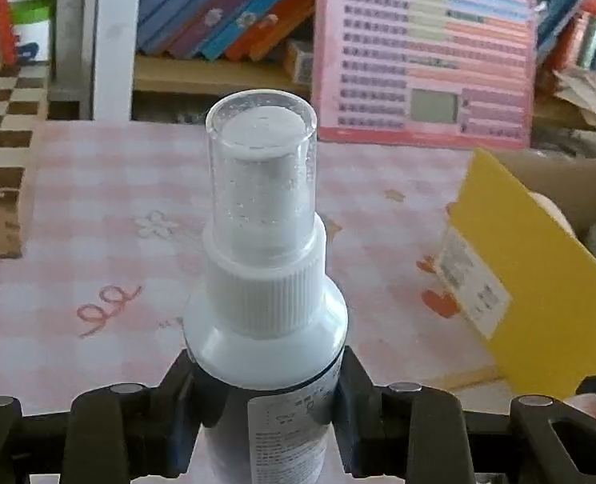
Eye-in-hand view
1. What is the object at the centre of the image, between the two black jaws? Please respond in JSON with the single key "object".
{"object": "spray bottle"}
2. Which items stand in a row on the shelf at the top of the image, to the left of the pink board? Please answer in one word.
Books
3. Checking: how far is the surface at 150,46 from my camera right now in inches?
The picture puts the surface at 150,46 at a depth of 25.7 inches.
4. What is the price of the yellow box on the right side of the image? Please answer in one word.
Unknown
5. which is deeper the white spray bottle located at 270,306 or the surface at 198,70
Between the surface at 198,70 and the white spray bottle located at 270,306, the one that lies farther from the camera is the surface at 198,70.
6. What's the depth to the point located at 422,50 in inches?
The point located at 422,50 appears at a camera distance of 26.5 inches.
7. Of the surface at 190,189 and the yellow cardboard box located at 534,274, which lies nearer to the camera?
Looking at the surface at 190,189 and the yellow cardboard box located at 534,274, what sits nearer the lens is the yellow cardboard box located at 534,274.
